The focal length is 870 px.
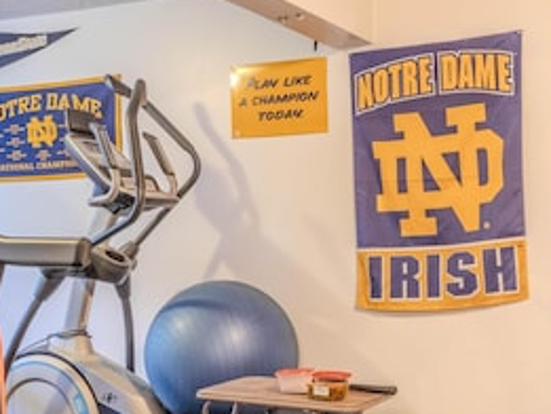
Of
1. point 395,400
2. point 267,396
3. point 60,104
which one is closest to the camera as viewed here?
point 267,396

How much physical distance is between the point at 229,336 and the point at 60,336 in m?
0.82

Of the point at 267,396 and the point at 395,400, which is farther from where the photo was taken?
the point at 395,400

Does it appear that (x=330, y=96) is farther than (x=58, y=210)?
No

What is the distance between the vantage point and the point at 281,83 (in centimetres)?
390

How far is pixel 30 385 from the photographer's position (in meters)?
3.76

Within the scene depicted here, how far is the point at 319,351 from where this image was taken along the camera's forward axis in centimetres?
379

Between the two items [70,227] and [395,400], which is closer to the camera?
[395,400]

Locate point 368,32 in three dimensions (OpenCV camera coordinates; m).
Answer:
(0.39, -0.72, 3.66)

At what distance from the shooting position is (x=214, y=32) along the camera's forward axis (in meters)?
4.09

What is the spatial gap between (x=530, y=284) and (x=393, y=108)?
0.91 m

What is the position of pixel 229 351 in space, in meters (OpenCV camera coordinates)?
(-0.18, 0.56, 3.40)

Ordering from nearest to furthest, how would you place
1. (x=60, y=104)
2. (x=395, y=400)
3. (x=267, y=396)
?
(x=267, y=396), (x=395, y=400), (x=60, y=104)

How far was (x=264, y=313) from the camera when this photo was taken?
11.5ft

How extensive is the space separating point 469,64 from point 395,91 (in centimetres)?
33

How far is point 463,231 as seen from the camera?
11.3 feet

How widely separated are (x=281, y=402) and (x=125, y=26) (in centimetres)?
219

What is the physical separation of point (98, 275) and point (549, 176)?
173cm

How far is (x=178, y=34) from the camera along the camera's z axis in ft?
13.7

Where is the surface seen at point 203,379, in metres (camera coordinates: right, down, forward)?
(-0.27, 0.67, 3.41)

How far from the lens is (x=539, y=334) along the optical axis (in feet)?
10.9

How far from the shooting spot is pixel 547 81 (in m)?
3.33

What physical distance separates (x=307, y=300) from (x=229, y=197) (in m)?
0.61
